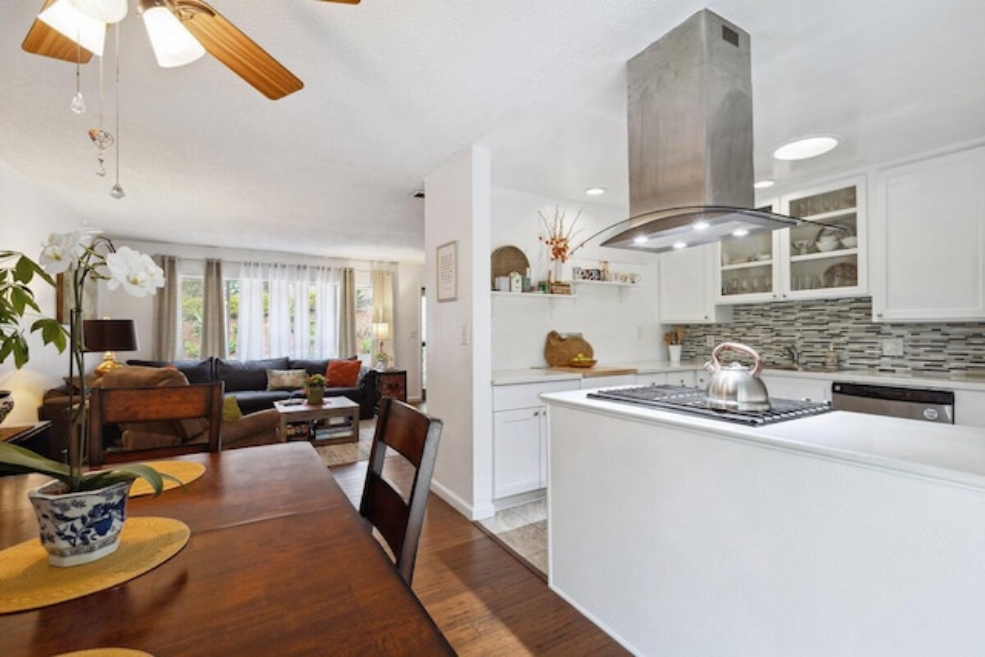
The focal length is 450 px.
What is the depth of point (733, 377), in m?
1.500
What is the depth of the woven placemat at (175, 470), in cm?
130.2
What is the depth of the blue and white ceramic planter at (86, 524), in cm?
76.2
